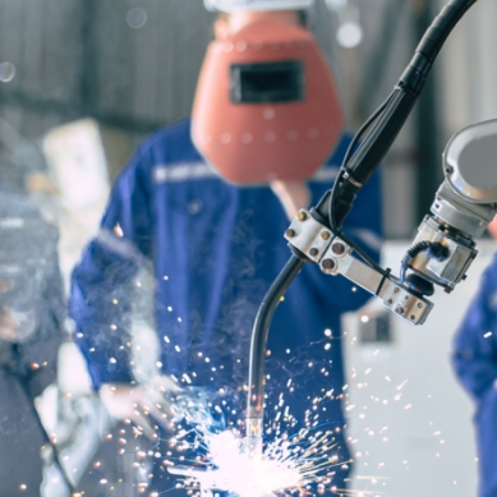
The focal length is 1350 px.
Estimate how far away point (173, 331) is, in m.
2.68
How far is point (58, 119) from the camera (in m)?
3.08
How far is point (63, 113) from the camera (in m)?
3.09
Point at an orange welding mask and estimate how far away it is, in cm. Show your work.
Pixel: (266, 105)
Edge pixels: (265, 182), (267, 19)
Apparent size = √((267 - 265)² + (182 - 19)²) = 163 px
True size ≈ 32.9 cm
Depth = focal length · true size / apparent size = 1350 · 32.9 / 163 = 272.5 cm
